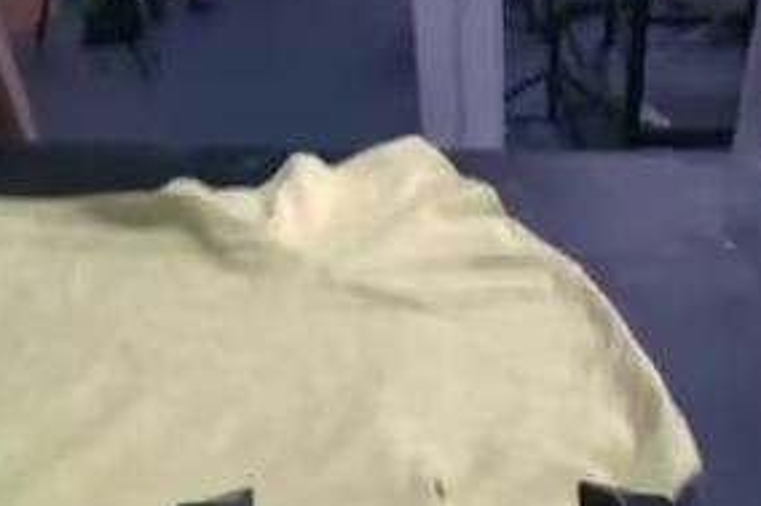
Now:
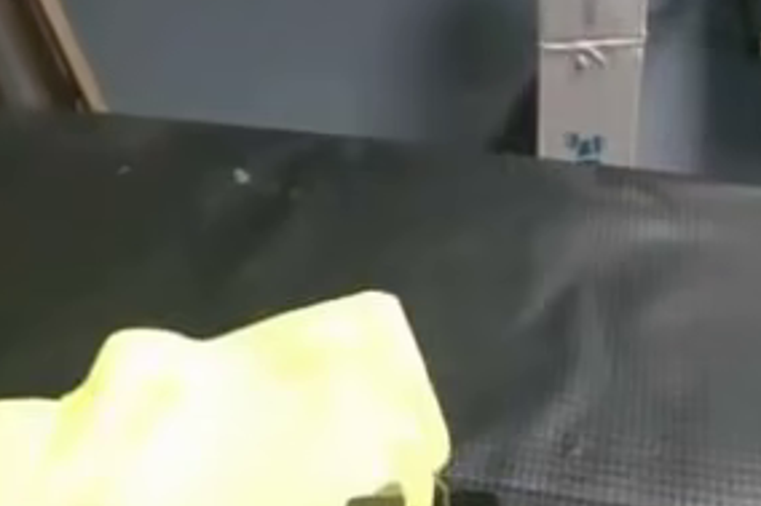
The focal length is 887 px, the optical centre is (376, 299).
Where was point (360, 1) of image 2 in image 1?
hidden
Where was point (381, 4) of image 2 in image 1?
hidden
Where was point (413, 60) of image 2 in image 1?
hidden
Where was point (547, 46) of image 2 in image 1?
hidden
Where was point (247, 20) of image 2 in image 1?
hidden
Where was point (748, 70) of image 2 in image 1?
hidden
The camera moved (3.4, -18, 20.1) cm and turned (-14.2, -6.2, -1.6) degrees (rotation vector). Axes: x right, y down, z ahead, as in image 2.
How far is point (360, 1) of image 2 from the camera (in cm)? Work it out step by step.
Same point in image 1: hidden, so can't triangulate
Depth by eye ≈ 202.0 cm
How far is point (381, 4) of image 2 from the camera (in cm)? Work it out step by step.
Same point in image 1: hidden, so can't triangulate
Depth by eye ≈ 200.8 cm
